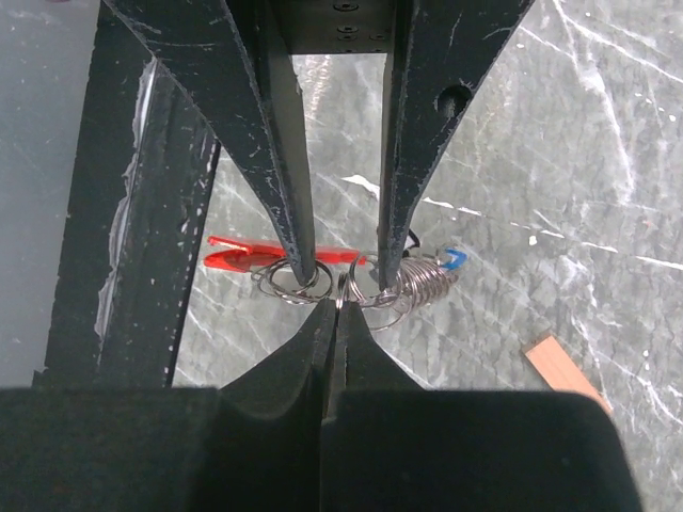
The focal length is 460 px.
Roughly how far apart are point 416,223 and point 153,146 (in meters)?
0.22

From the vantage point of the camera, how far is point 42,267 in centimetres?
41.1

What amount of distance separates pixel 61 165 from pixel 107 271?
3.80 inches

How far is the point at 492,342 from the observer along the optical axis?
360mm

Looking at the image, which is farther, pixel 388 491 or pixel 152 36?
pixel 152 36

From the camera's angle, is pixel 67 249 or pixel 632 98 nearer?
pixel 632 98

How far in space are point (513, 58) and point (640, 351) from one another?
0.24 metres

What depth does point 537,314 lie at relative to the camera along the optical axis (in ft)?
1.15

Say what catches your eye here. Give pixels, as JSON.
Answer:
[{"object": "blue tag", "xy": [457, 257]}, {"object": "keyring", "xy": [326, 268]}, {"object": "red fob", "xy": [248, 257]}]

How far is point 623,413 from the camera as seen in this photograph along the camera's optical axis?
35.1 cm

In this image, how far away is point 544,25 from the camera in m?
0.33

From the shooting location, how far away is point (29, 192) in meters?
0.40

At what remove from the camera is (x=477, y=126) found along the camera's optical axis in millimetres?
342

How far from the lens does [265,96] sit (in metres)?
0.10

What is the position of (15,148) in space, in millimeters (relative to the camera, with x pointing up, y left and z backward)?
(92, 278, -400)

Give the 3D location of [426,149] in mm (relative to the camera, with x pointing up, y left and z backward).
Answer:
(26, -21, -113)

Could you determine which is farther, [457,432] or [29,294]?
[29,294]

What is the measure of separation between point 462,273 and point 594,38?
0.633ft
